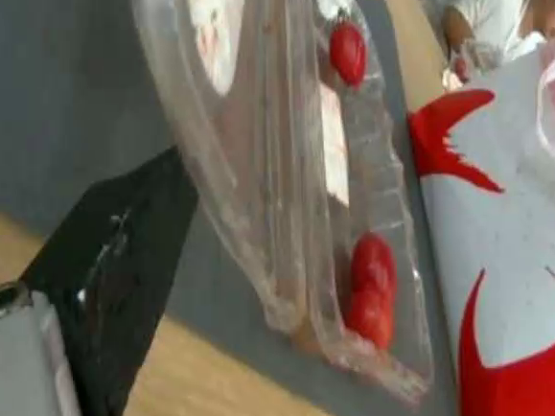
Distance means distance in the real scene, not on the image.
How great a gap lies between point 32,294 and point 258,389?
9.4 cm

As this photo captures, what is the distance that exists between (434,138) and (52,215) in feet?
1.166

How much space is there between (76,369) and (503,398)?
0.292 meters

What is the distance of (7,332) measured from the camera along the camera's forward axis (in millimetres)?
75

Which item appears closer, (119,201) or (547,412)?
(119,201)

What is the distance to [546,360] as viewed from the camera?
0.921ft

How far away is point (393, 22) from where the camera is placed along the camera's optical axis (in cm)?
54.2

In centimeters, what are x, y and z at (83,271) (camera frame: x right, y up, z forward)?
(-3.1, -0.8, 8.2)

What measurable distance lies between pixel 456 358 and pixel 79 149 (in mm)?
297

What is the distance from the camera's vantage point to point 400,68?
50.0 cm

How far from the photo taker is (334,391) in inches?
7.86

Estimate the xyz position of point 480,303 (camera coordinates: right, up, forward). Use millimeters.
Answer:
(150, -53, 330)

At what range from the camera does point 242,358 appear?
0.528 feet

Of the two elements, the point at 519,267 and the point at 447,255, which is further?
the point at 447,255

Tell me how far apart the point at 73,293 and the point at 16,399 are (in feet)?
0.047

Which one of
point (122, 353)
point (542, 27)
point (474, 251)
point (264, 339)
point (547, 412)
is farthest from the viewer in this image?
point (542, 27)

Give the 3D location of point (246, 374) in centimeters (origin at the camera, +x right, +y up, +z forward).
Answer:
(-0.9, -4.1, 16.0)

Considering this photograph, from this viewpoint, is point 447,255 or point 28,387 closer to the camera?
point 28,387

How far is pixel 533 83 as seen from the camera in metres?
0.346

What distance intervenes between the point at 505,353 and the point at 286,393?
7.97 inches

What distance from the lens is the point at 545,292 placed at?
291 millimetres

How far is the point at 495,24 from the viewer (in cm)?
197.3

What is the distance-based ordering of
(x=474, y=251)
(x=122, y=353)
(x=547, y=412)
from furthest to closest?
(x=474, y=251), (x=547, y=412), (x=122, y=353)
